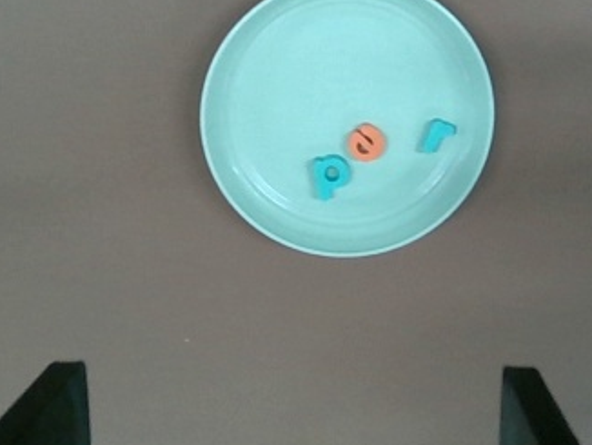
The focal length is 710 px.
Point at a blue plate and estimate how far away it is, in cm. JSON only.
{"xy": [336, 55], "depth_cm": 48.2}
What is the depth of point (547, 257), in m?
0.534
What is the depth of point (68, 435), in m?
0.139
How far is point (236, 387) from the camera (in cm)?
55.4
